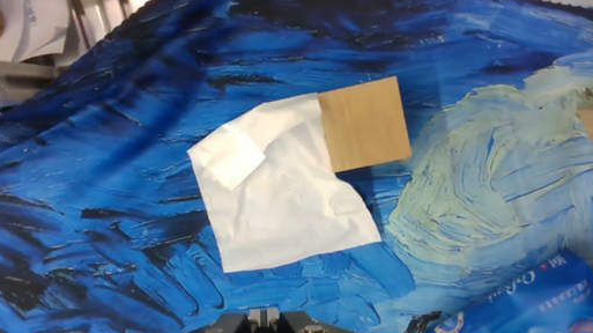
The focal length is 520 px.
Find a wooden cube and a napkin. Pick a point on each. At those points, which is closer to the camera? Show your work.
Wooden cube: pixel (363, 123), depth ≈ 38.1 cm
Napkin: pixel (275, 192), depth ≈ 43.6 cm
Depths: 38.1 < 43.6
Closer: wooden cube
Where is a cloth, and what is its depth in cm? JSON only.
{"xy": [73, 204], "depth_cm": 46.3}
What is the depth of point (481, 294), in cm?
44.7
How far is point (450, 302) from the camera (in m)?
0.45
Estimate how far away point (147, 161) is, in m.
0.45
